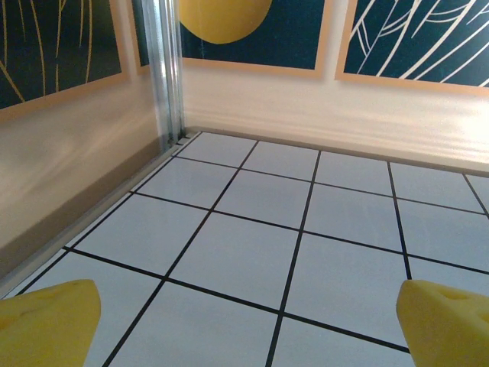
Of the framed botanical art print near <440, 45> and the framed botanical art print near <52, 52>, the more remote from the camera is the framed botanical art print near <440, 45>.
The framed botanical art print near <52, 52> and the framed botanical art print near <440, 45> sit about 460 mm from each other.
